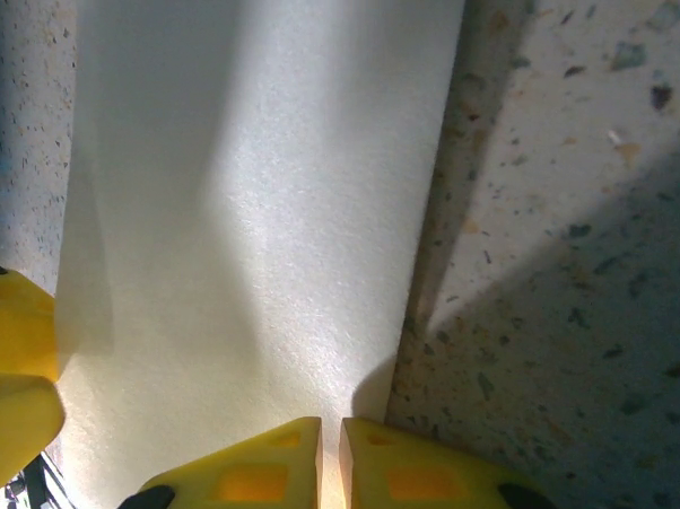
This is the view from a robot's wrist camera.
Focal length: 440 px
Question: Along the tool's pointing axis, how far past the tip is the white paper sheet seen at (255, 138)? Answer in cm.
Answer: 2.1

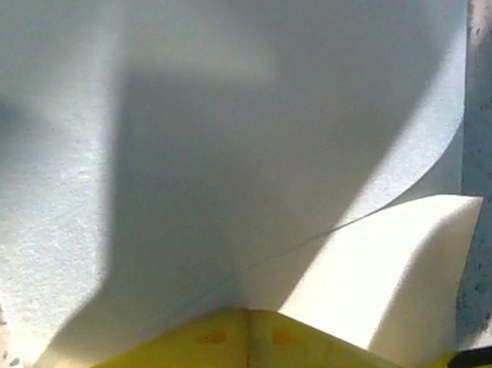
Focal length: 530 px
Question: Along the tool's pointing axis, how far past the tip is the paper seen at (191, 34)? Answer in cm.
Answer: 0.9

